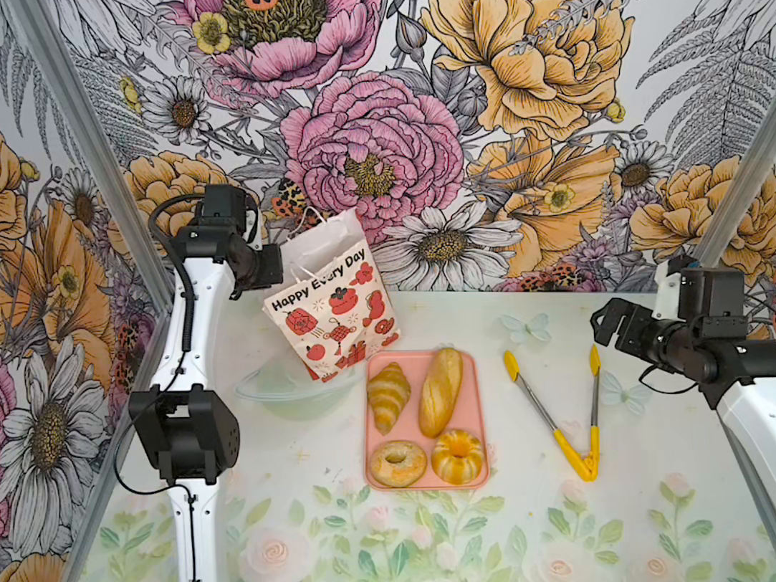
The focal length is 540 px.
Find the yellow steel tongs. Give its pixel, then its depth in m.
(589, 466), 0.945 m
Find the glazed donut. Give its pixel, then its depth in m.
(393, 464), 0.934 m
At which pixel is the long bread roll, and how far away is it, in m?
(443, 376), 1.043 m
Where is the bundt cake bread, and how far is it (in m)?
(458, 456), 0.944 m
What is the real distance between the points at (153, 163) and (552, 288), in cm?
88.3
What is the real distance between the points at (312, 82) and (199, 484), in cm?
66.8
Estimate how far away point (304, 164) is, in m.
1.02
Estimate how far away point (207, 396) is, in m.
0.59
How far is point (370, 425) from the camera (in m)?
1.02
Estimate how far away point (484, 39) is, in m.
0.86
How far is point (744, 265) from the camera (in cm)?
107.0
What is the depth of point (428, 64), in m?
0.89
